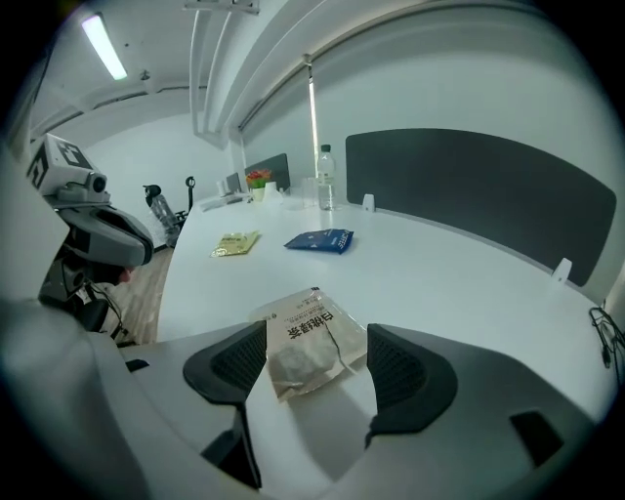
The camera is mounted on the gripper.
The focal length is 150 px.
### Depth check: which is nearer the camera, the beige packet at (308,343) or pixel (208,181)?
beige packet at (308,343)

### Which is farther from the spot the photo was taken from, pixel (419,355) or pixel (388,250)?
pixel (388,250)

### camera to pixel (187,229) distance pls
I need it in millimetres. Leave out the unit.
497

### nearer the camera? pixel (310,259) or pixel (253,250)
pixel (310,259)

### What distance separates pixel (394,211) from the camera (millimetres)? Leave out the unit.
405

